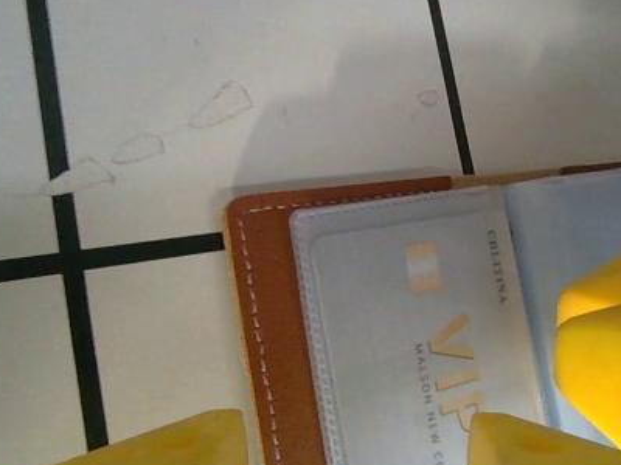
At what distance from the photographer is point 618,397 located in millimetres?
106

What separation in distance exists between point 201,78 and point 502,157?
8.5 centimetres

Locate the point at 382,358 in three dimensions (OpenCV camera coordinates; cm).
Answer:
(1.6, 2.8, 13.7)

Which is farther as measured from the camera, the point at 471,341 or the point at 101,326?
the point at 471,341

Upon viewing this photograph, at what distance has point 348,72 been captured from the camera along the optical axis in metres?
0.151

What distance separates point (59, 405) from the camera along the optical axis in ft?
0.373

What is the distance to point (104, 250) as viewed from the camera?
121 mm

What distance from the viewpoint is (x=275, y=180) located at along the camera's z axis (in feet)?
0.452

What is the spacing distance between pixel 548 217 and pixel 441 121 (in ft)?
0.130

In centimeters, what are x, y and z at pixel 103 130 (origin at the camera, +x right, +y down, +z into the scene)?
(-4.1, -2.0, 12.4)

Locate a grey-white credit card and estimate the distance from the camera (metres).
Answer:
[427,357], 0.140 metres

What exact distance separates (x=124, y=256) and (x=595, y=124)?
146 millimetres

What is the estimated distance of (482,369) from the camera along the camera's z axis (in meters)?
0.145

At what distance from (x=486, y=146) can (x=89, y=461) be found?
0.420 ft

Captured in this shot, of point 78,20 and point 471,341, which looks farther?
point 471,341

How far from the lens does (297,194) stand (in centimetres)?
13.8

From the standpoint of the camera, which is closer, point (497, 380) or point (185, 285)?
point (185, 285)

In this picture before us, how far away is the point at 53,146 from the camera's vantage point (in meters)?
0.120
